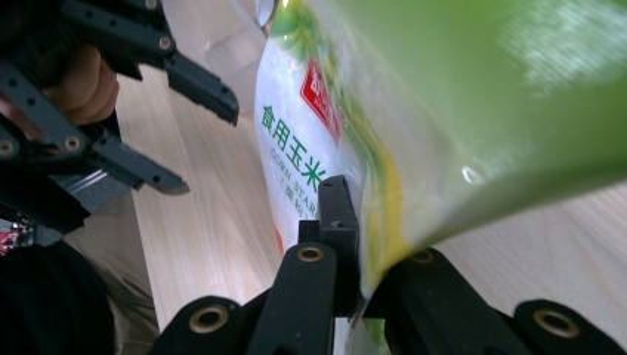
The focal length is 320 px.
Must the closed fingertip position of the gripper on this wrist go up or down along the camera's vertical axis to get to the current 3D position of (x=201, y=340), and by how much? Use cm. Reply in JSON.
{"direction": "down", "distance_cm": 1.9}

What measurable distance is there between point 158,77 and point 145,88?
19 millimetres

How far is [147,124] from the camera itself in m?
0.330

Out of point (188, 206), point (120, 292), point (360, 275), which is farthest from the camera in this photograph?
point (120, 292)

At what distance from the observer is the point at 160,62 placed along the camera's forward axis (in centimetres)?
16.1

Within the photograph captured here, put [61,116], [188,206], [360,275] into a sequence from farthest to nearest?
[188,206]
[61,116]
[360,275]

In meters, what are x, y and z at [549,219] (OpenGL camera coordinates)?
(0.143, -0.026, -0.193)

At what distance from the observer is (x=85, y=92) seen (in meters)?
0.180

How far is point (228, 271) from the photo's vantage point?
0.761 ft

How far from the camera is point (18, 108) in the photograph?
0.138 meters

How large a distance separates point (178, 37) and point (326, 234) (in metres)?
0.325

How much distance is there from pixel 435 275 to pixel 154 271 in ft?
0.790

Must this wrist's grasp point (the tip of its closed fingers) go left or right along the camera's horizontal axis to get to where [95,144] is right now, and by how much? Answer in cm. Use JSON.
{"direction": "left", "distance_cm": 10.4}

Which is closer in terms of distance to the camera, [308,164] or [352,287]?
[352,287]

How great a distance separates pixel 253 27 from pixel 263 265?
0.876ft

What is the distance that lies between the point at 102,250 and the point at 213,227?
0.205 meters

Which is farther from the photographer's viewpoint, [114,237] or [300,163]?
[114,237]

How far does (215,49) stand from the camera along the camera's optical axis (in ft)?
1.171

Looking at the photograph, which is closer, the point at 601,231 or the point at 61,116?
the point at 61,116

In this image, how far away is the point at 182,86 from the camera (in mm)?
162

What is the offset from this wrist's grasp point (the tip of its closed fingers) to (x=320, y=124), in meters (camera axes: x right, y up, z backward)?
(-0.006, 0.028, -0.018)

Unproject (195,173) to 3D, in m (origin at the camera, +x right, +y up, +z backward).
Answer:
(-0.103, 0.003, -0.283)

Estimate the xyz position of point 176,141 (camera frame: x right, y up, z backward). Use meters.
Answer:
(-0.131, 0.035, -0.309)

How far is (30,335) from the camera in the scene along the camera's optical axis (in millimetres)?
276

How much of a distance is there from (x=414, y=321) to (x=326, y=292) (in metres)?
0.016

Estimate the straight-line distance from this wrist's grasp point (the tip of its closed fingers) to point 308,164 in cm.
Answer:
3.3

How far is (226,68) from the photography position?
0.338m
